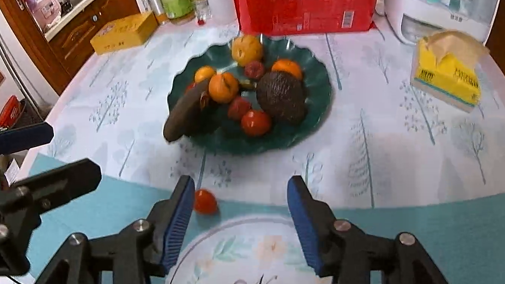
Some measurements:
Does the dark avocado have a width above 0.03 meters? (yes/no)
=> Yes.
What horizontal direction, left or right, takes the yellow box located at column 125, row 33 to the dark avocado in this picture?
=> right
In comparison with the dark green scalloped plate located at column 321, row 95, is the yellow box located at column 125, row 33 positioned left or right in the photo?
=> left
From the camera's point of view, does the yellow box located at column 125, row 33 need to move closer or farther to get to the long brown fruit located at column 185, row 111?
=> closer
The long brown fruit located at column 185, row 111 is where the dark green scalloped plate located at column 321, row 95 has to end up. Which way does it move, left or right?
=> left
